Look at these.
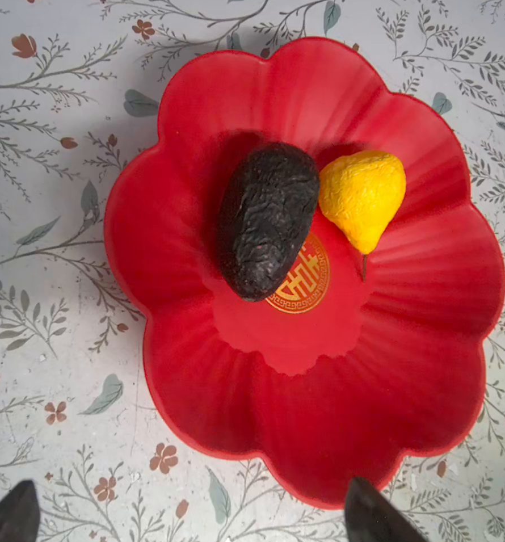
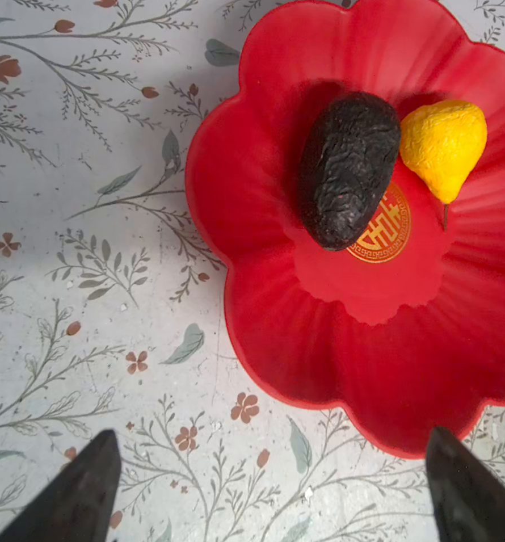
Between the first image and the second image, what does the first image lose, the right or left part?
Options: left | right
left
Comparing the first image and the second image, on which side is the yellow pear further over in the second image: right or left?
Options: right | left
right
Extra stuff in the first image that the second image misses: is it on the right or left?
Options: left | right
right
